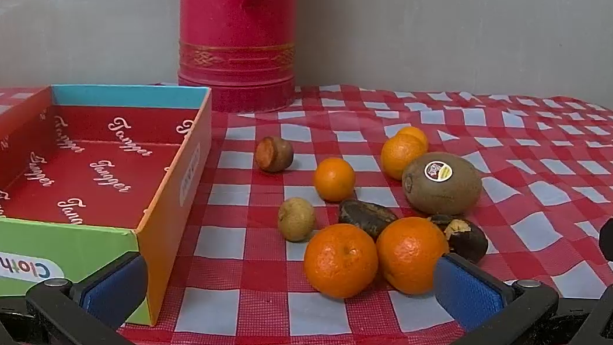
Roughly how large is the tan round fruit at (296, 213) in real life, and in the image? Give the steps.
Real size ≈ 2.7 cm
Edges: (296, 197), (296, 241)
Size in pixels = 241 − 197 = 44 px
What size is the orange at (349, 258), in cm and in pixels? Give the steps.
Real size ≈ 3.7 cm
Edges: (304, 268), (376, 253)
Size in pixels = √((376 − 304)² + (268 − 253)²) = 74 px
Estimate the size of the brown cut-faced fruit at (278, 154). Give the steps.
Real size ≈ 3.2 cm
Edges: (254, 154), (293, 154)
Size in pixels = 293 − 254 = 39 px
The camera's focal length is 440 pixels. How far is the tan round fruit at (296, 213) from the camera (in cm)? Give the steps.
Depth = focal length × real size / size in pixels = 440 × 2.7 / 44 = 27.0 cm
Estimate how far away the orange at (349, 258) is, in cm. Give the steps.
Depth = focal length × real size / size in pixels = 440 × 3.7 / 74 = 22.0 cm
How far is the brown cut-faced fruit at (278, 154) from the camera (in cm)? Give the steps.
Depth = focal length × real size / size in pixels = 440 × 3.2 / 39 = 36.1 cm
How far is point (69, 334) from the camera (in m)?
0.070
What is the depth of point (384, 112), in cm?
49.0
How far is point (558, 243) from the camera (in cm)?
25.6
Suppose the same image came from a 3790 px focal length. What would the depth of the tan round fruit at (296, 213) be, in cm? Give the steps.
Depth = focal length × real size / size in pixels = 3790 × 2.7 / 44 = 232.6 cm
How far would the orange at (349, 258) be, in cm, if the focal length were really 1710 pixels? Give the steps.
Depth = focal length × real size / size in pixels = 1710 × 3.7 / 74 = 85.5 cm
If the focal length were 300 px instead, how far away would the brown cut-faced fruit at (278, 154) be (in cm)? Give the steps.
Depth = focal length × real size / size in pixels = 300 × 3.2 / 39 = 24.6 cm
